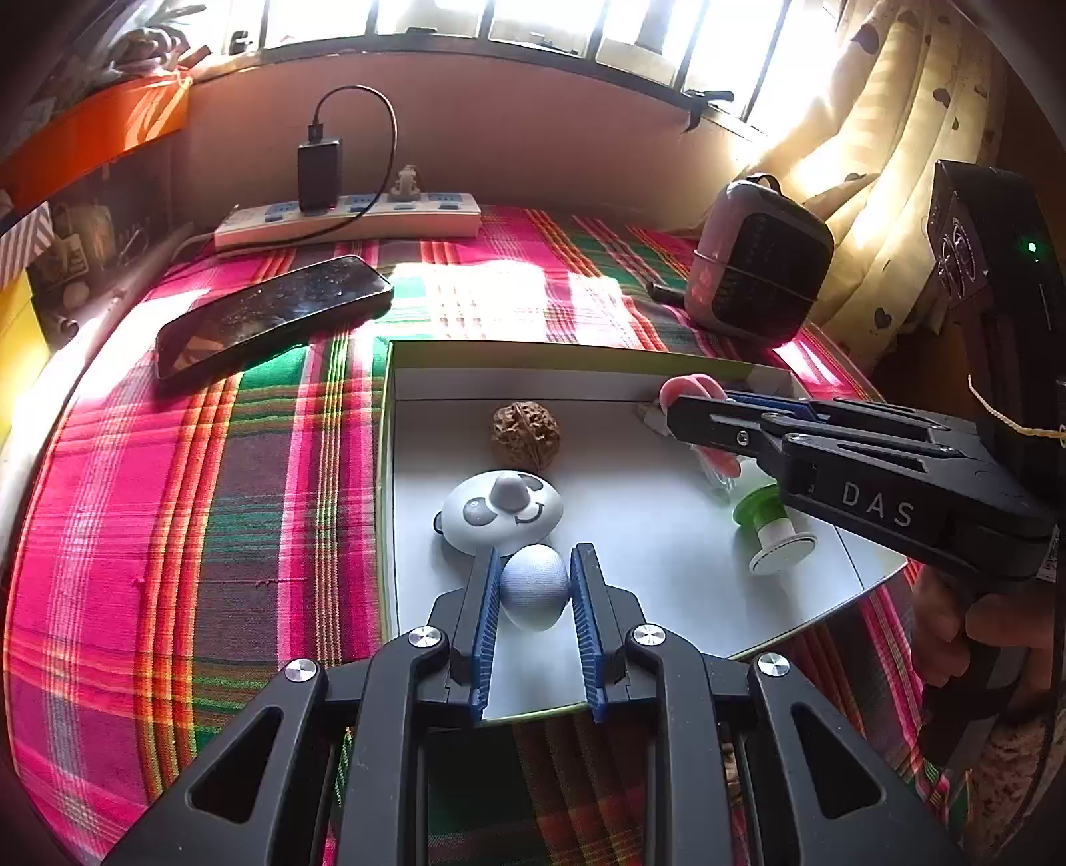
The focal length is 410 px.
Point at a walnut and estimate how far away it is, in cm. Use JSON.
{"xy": [524, 428], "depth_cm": 16.2}
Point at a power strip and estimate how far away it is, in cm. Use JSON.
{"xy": [434, 214], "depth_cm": 31.2}
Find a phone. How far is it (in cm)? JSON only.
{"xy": [268, 317], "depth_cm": 19.7}
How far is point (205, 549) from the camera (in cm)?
12.1
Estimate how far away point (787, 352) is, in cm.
33.6
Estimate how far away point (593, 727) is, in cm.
11.5
